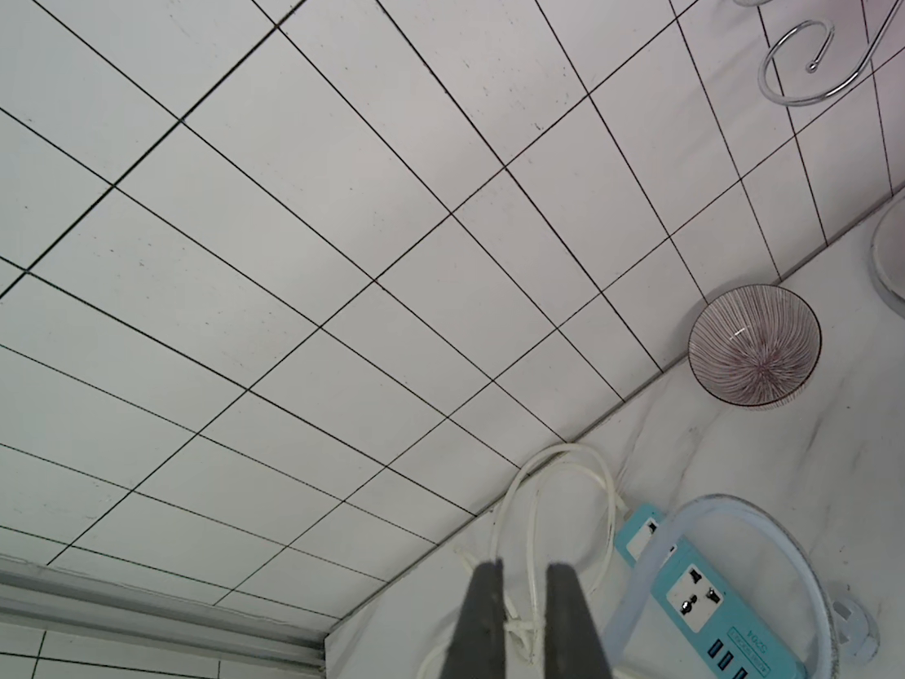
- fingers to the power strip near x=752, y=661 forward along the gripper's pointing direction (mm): 166
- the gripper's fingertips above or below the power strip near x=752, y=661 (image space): above
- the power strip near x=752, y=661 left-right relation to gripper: right
